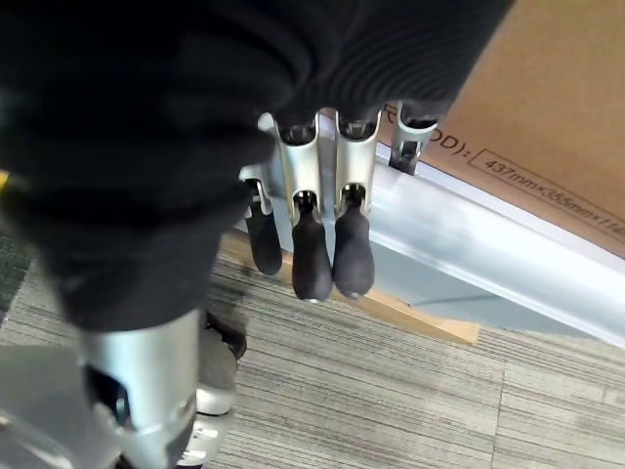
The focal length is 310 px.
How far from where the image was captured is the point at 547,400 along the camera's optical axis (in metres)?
0.613

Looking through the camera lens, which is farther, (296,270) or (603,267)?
(603,267)

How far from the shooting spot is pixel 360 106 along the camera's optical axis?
0.263 feet

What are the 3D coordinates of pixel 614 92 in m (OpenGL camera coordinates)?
(0.114, 0.057, -0.106)

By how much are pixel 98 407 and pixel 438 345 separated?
65.6 centimetres

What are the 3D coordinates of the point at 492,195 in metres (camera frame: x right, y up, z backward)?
(0.118, 0.033, -0.186)

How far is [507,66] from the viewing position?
0.114 metres

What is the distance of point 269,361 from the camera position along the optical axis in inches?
21.91

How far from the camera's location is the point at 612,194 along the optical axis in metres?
0.149

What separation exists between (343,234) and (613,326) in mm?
231

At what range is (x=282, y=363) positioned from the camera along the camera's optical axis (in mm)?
560

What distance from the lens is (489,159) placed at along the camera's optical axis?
0.529 ft

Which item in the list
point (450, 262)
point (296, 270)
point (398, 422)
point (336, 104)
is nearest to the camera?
point (336, 104)

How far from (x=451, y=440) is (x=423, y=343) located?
180mm

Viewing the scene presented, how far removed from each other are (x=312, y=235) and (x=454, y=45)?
0.073 meters

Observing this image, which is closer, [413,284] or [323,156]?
[323,156]

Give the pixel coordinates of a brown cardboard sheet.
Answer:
(547, 107)

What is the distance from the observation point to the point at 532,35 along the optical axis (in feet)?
0.333
